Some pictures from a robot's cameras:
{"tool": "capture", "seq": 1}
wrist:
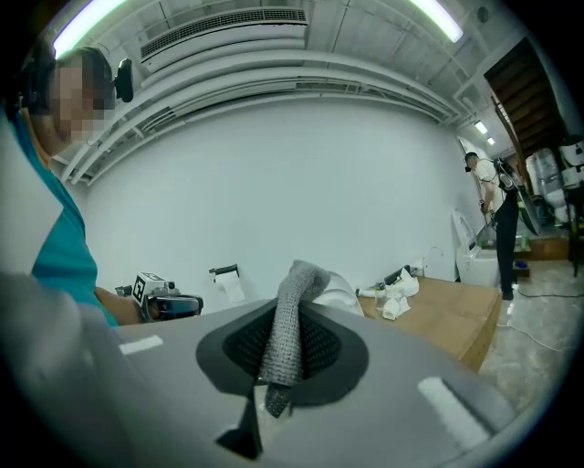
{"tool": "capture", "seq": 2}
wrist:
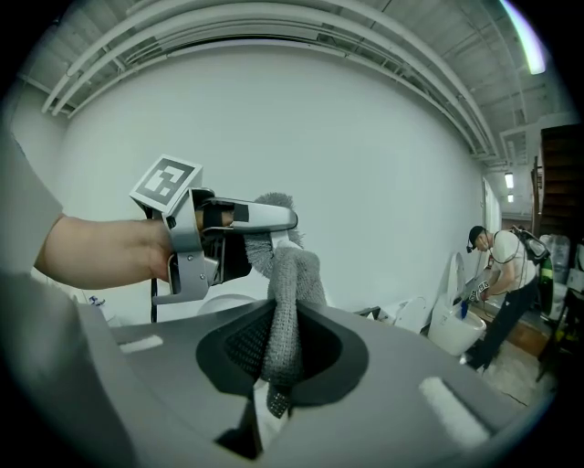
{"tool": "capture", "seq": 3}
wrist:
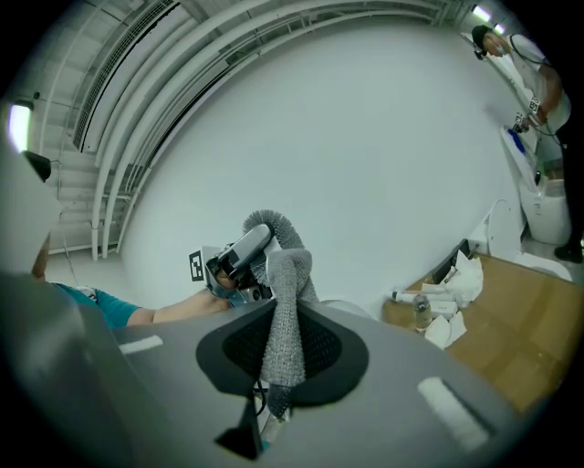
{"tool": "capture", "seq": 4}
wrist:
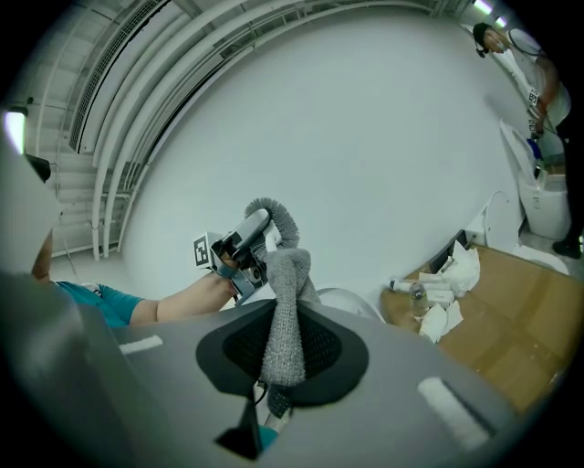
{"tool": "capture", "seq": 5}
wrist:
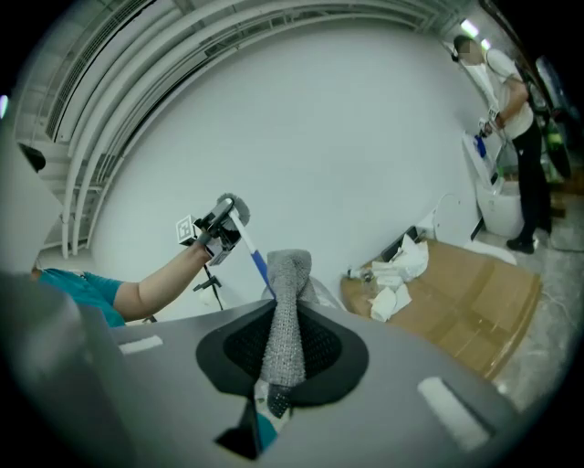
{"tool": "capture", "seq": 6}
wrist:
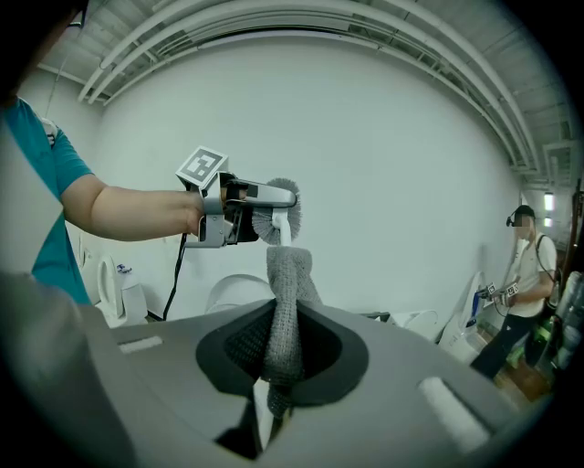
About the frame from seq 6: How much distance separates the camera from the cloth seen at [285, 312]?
roughly 9.1 centimeters
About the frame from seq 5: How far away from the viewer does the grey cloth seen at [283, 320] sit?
roughly 8.6 centimeters
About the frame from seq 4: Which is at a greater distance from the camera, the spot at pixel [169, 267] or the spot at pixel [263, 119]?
the spot at pixel [169, 267]
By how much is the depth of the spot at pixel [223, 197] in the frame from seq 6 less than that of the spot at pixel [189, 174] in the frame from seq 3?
65.9 centimeters
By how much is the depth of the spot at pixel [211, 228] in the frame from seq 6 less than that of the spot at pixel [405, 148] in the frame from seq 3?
34.2 centimeters
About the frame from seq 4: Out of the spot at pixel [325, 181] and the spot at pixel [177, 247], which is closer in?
the spot at pixel [325, 181]
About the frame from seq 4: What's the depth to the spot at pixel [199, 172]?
roughly 81.6 centimeters
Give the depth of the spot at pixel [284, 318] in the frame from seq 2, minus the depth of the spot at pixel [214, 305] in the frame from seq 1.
-74.4 centimeters
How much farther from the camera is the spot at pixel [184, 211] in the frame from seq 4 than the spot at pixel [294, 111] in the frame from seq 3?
23.4 centimeters
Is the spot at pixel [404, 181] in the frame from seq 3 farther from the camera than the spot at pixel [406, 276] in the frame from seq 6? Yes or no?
no
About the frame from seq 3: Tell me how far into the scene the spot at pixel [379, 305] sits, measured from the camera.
roughly 60.8 centimeters
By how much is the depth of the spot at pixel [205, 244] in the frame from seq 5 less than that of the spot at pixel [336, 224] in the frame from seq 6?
33.2 centimeters
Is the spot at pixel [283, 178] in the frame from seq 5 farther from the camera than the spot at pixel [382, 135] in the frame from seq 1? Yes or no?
no
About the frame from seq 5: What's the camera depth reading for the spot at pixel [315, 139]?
roughly 70.8 centimeters
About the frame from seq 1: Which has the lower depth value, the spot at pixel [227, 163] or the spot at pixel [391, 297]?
the spot at pixel [391, 297]
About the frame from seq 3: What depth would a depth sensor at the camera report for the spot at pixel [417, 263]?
roughly 54.1 centimeters
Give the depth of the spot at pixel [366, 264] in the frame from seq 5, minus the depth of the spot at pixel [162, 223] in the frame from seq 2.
65.6 centimeters
